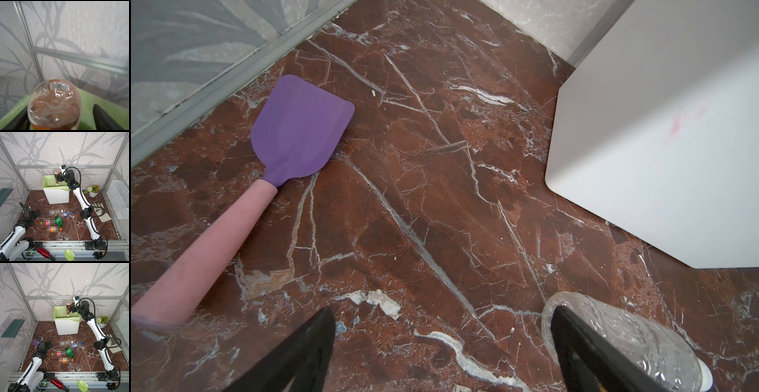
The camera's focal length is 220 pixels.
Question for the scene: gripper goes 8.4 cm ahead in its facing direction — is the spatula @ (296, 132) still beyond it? Yes.
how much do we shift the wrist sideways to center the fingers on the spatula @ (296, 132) 13.4 cm to the left.
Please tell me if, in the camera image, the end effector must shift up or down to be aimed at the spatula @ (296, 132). Up.
